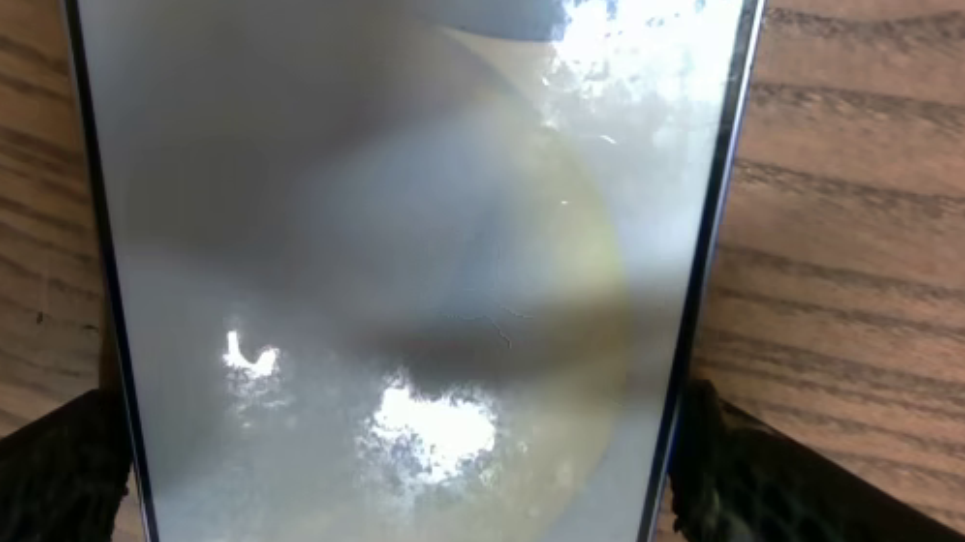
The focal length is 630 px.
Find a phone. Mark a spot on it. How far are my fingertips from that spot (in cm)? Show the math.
Where the fingertips would meet: at (404, 425), depth ≈ 9.5 cm
Phone: at (411, 43), depth ≈ 7.2 cm
Ahead = object depth - fingertip depth = 7.2 - 9.5 = -2.3 cm
Right of the fingertips ≈ 0.1 cm
Down from the fingertips ≈ -5.2 cm
Straight-line distance = sqrt(ahead^2 + right^2 + down^2) = sqrt((-2.3)^2 + 0.1^2 + (-5.2)^2) = 5.7 cm
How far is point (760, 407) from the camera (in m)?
0.10
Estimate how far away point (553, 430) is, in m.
0.09
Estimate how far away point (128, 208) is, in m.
0.08
